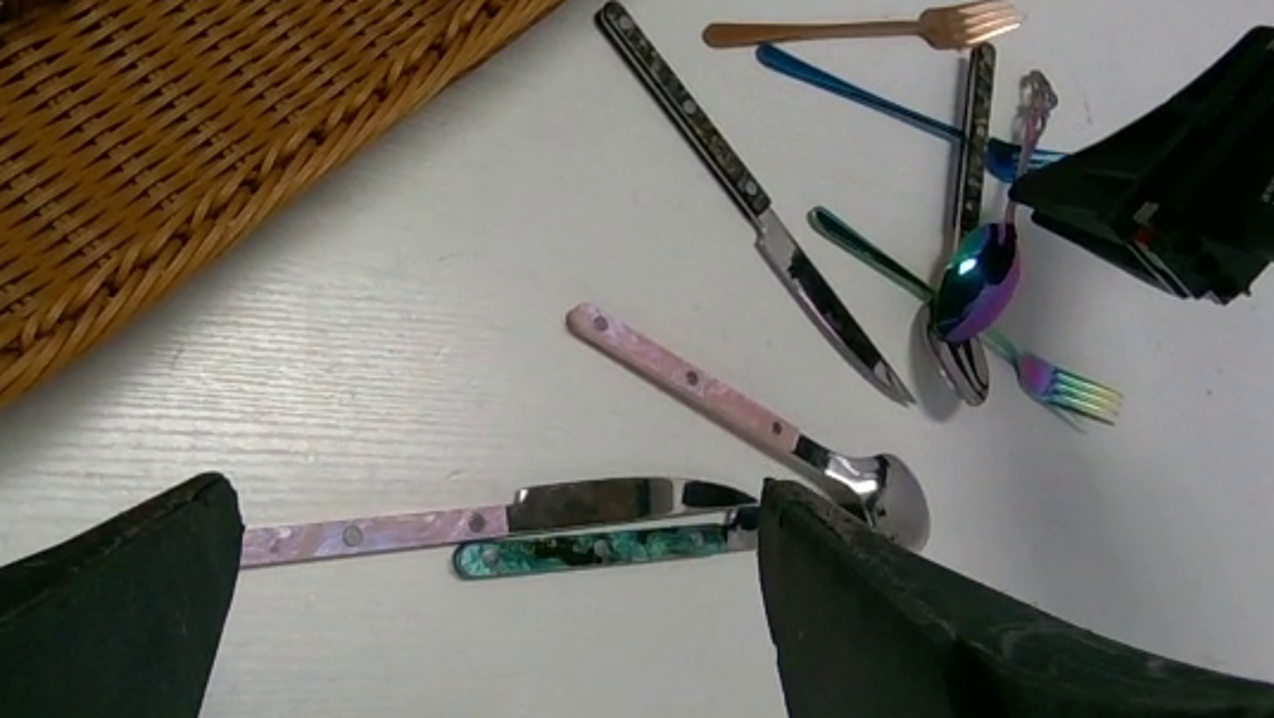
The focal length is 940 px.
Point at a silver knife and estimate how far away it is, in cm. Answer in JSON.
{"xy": [780, 253], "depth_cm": 42.9}
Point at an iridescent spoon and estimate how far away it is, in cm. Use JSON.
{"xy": [982, 274], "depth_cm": 46.1}
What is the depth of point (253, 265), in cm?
32.4
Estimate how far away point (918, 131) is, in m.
0.491
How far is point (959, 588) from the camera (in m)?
0.096
